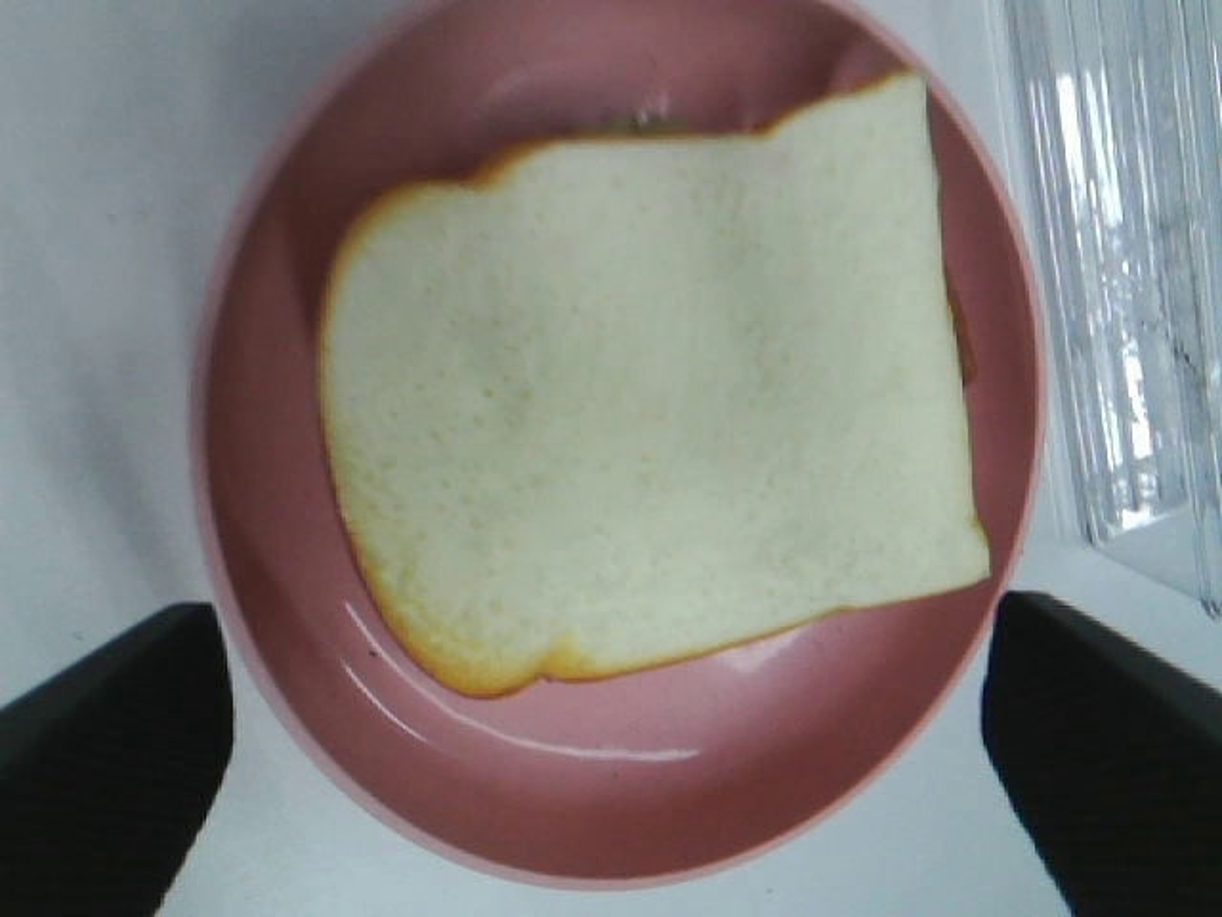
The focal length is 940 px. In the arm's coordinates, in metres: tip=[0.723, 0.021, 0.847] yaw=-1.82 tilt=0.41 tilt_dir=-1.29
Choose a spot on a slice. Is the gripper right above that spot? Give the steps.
Slice: pixel (646, 419)
Spot straight below the gripper: (464, 510)
Gap right in the picture ~ 0.038 m
Gap up in the picture ~ 0.018 m
Picture right, in the arm's axes = (cos(yaw), sin(yaw)) = (cos(-1.82), sin(-1.82)) = (-0.247, -0.969)
Picture up, in the arm's axes = (-sin(yaw), cos(yaw)) = (0.969, -0.247)
Move = gap right * picture right + gap up * picture up = 0.038 * (-0.247, -0.969) + 0.018 * (0.969, -0.247) = (0.008, -0.041) m
Goal = tip + move = (0.723, 0.021) + (0.008, -0.041) = (0.731, -0.020) m
Distance to move = sqrt(0.008**2 + (-0.041)**2) = 0.042 m
Lined up (within 0.02 m)? 0.042 >= 0.02, so no
